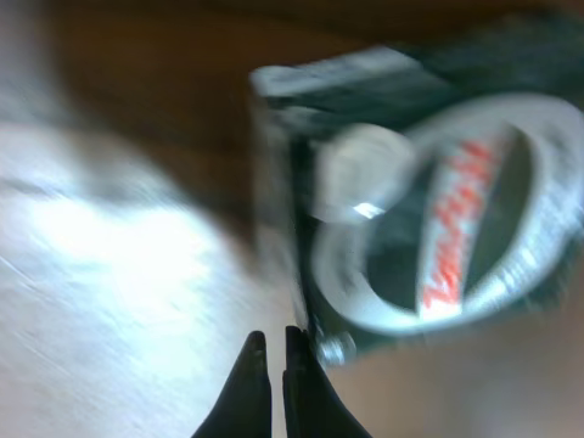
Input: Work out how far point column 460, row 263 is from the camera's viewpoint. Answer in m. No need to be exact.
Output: It's 0.09 m away.
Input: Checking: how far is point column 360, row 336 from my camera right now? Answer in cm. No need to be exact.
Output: Approximately 10 cm.
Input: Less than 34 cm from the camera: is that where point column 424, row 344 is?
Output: Yes
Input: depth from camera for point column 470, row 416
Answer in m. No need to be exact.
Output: Depth: 0.21 m.
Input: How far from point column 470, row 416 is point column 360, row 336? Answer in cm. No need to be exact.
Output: 15 cm or so.
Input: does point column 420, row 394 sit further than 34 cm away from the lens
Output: No
